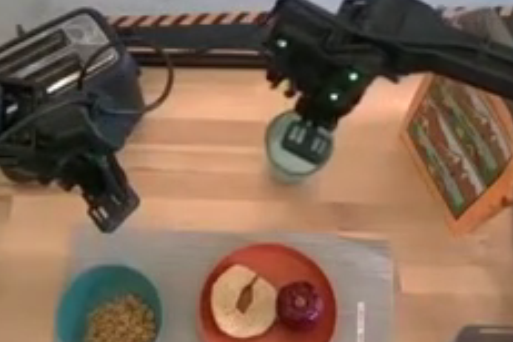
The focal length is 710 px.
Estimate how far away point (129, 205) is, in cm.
77.2
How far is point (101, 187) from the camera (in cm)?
79.2
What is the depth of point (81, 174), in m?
0.787
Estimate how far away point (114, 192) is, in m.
0.778
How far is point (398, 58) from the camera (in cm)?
70.1
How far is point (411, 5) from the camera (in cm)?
70.0
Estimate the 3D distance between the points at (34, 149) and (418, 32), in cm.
38.7
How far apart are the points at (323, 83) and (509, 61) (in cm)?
20.6
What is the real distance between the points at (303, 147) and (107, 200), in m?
0.235
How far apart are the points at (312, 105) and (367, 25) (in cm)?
18.2
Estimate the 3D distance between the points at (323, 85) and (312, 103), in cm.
5.3
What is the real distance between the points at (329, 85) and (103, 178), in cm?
27.9
